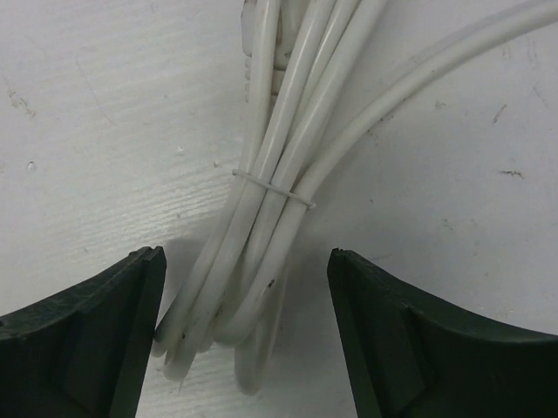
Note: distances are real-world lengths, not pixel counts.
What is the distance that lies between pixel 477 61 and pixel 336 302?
0.11 metres

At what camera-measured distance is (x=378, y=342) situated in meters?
0.10

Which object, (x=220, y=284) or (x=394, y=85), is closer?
(x=220, y=284)

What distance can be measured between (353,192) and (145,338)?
9.7cm

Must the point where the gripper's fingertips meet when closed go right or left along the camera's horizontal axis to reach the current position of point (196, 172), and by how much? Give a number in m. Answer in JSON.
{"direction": "left", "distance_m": 0.022}

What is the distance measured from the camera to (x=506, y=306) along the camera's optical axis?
0.530ft

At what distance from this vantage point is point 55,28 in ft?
0.51

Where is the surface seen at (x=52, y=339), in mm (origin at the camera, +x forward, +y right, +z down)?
(64, -40, 23)

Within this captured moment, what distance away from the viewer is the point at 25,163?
6.16 inches

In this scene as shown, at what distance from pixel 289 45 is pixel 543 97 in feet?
0.35

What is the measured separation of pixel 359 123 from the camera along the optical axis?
0.15 m

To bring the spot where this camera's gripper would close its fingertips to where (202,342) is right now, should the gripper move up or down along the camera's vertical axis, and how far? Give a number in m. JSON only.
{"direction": "down", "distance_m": 0.028}

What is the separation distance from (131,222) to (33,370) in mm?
105

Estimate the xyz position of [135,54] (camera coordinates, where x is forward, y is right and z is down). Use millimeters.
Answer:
(157, -61, -66)

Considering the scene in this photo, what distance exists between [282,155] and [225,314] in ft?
0.18

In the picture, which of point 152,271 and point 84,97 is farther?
point 84,97

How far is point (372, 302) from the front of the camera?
0.330 ft

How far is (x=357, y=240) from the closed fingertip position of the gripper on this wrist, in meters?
0.05

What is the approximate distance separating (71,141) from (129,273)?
0.08 meters

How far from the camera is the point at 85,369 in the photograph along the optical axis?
76mm

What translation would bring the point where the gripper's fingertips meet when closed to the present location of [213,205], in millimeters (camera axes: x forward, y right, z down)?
(10, -15, -19)

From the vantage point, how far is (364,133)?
6.26 inches

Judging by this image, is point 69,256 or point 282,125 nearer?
point 282,125

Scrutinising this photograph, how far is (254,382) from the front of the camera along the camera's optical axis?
16.0 cm

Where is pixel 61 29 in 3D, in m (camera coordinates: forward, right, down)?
(0.156, -0.094, -0.078)
